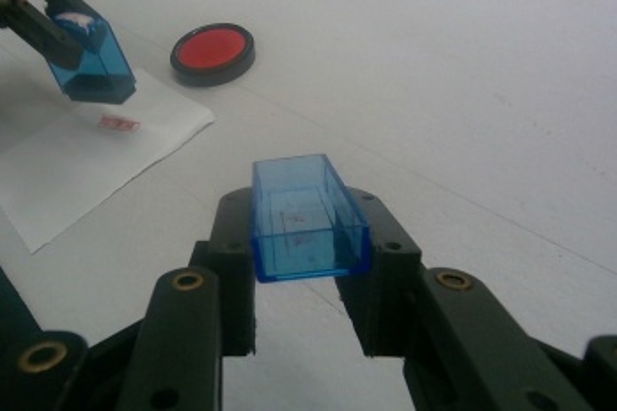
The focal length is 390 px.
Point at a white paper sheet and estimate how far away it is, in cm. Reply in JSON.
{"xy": [54, 176], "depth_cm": 26.8}
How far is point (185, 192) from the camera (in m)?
0.24
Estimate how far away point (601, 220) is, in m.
0.19
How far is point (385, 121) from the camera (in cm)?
24.9
